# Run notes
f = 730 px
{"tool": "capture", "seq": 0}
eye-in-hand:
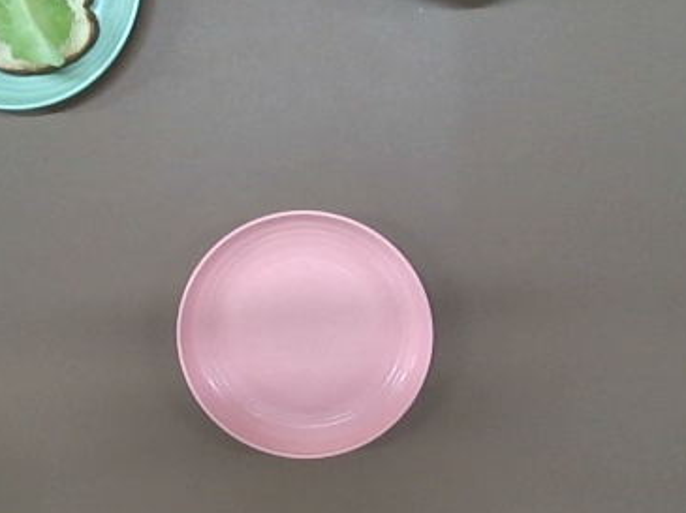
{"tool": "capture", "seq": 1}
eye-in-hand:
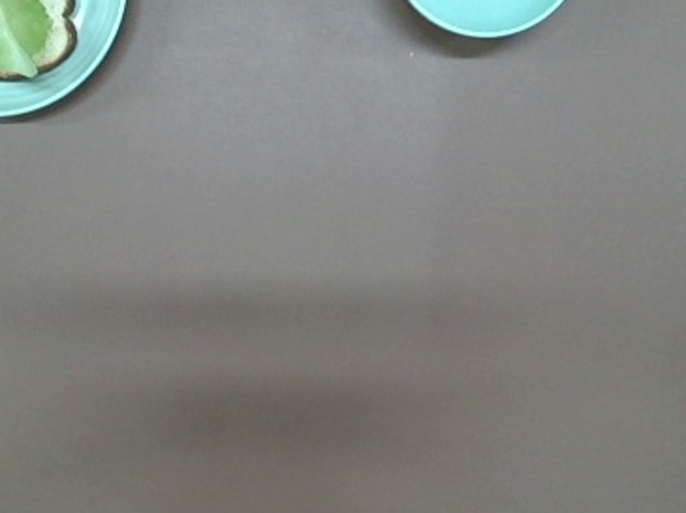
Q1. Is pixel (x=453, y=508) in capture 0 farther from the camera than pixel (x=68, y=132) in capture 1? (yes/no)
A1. yes

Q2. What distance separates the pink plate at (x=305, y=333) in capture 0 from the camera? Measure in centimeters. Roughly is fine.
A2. 59 centimeters

